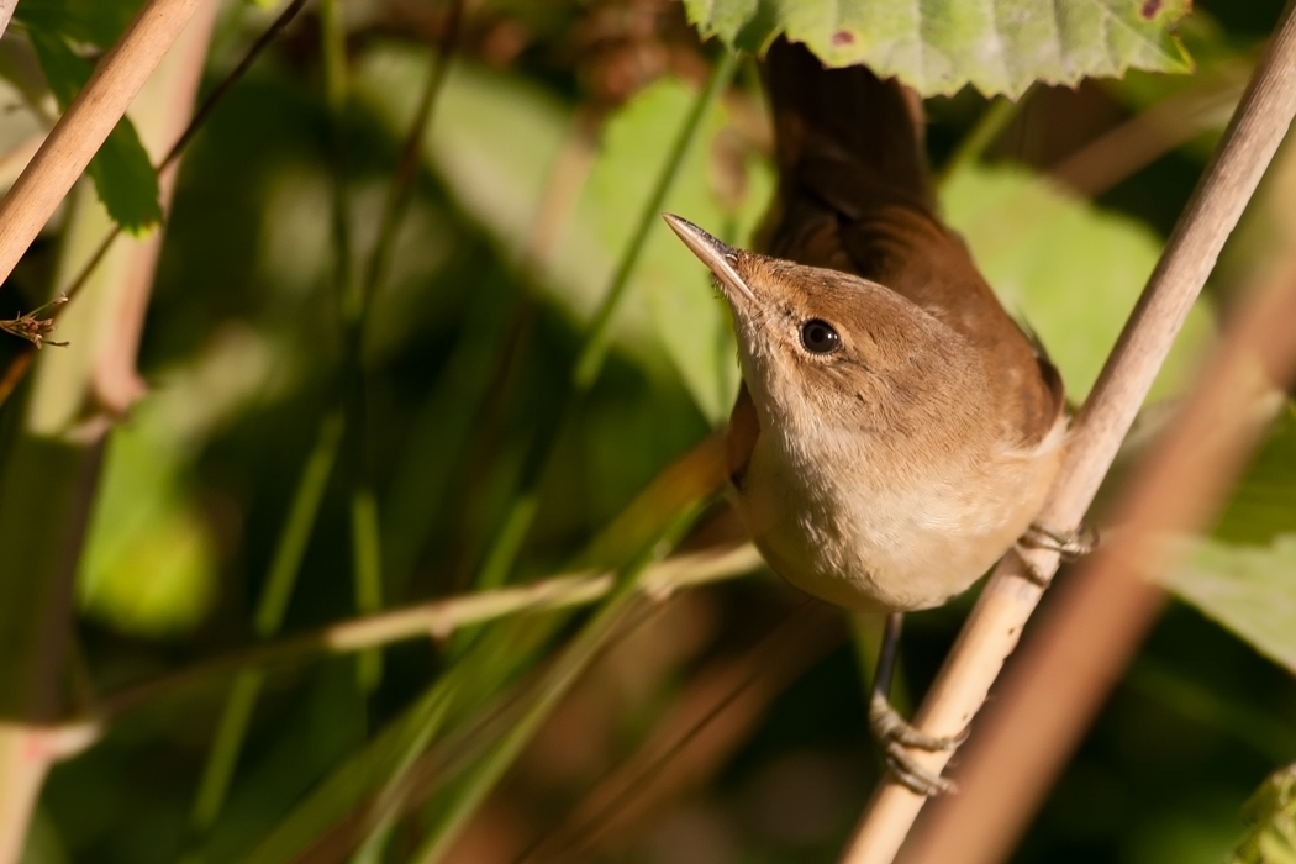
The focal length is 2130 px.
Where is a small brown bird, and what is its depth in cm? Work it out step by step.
Position in the image: (874, 370)
Endpoints: (811, 54), (947, 785)
Size in the image = √((947 - 811)² + (785 - 54)²) = 744 px
Physical size ≈ 9.7 cm
Depth = focal length × physical size / size in the image = 2130 × 9.7 / 744 = 27.8 cm
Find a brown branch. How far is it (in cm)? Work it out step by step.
Position in the image: (437, 622)
Endpoints: (100, 705), (753, 549)
Size in the image = √((753 - 100)² + (705 - 549)²) = 671 px
Physical size ≈ 8.8 cm
Depth = focal length × physical size / size in the image = 2130 × 8.8 / 671 = 27.9 cm
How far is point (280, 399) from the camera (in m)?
0.361
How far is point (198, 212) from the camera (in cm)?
36.6
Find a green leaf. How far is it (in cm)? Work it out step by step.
Position in the image: (610, 205)
Endpoints: (384, 46), (733, 348)
Size in the image = √((733 - 384)² + (348 - 46)²) = 462 px
Physical size ≈ 7.7 cm
Depth = focal length × physical size / size in the image = 2130 × 7.7 / 462 = 35.5 cm
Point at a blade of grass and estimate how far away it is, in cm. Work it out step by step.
Position in the image: (594, 341)
Endpoints: (485, 585), (726, 53)
Size in the image = √((726 - 485)² + (585 - 53)²) = 584 px
Physical size ≈ 8.0 cm
Depth = focal length × physical size / size in the image = 2130 × 8.0 / 584 = 29.2 cm
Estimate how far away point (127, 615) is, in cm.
34.7
